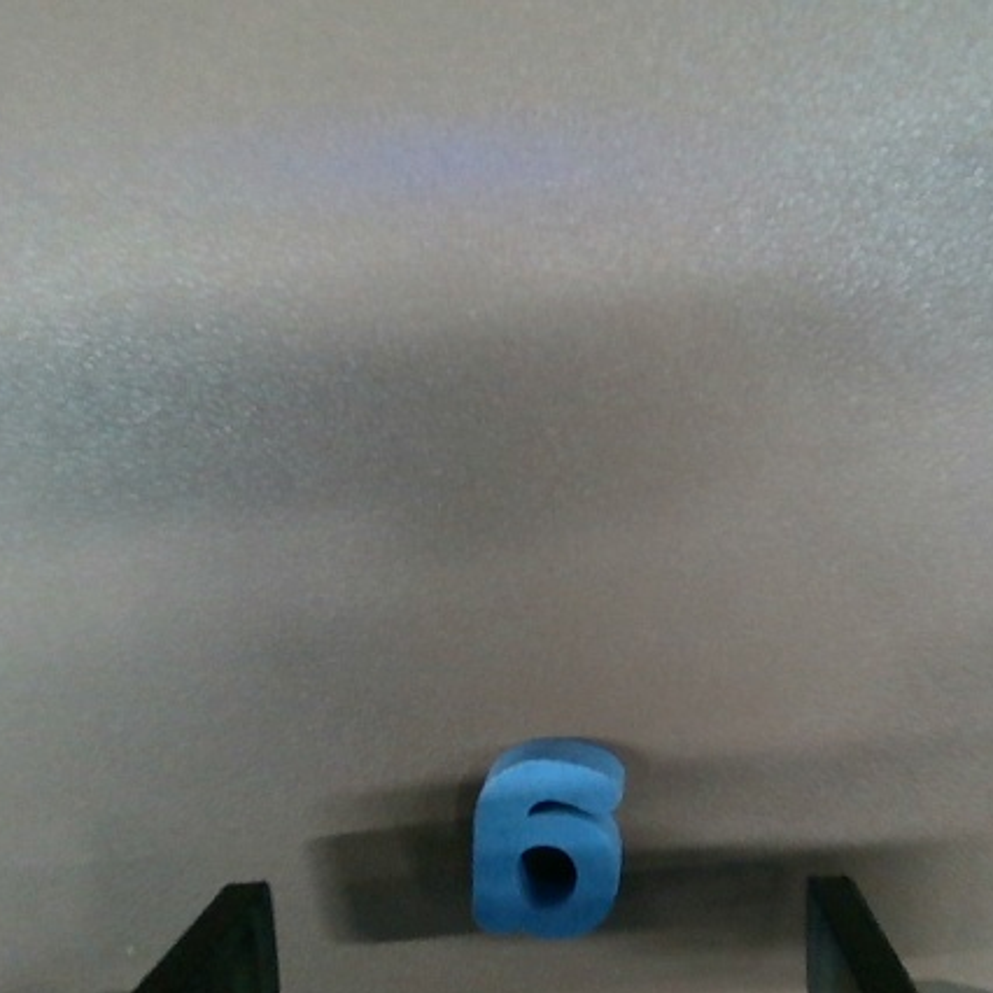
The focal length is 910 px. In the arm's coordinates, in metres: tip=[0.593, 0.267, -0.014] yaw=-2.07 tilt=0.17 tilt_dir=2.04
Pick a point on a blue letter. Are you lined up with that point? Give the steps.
Blue letter: pixel (546, 842)
Going straight down, the gripper lands at: (542, 891)
Offset right in the image ≈ 0.004 m
Offset up in the image ≈ 0.022 m
Image right, in the arm's axes = (cos(yaw), sin(yaw)) = (cos(-2.07), sin(-2.07)) = (-0.479, -0.878)
Image up, in the arm's axes = (-sin(yaw), cos(yaw)) = (0.878, -0.479)
Move = offset right · image right + offset up · image up = 0.004 · (-0.479, -0.878) + 0.022 · (0.878, -0.479) = (0.017, -0.014) m
Target = tip + move = (0.593, 0.267) + (0.017, -0.014) = (0.610, 0.253) m
Distance to move = √(0.017² + (-0.014)²) = 0.022 m
Lined up (within 0.02 m)? 0.022 ≥ 0.02, so no
